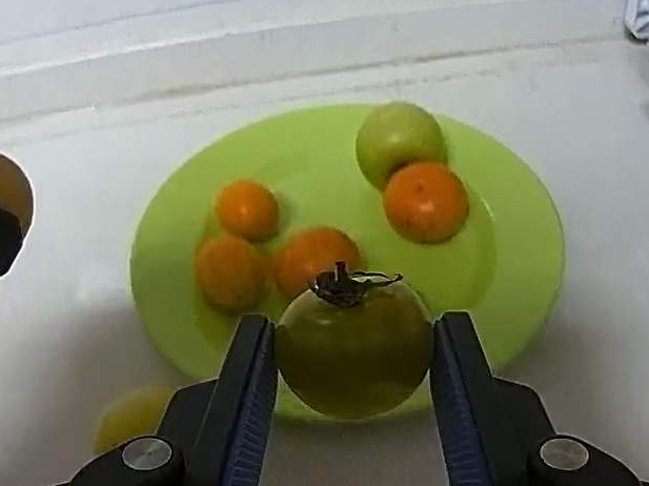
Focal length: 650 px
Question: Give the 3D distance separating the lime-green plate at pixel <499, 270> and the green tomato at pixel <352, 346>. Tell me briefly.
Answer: The distance is about 0.217 meters.

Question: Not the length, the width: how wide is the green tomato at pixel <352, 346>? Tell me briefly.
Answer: 0.029 meters wide.

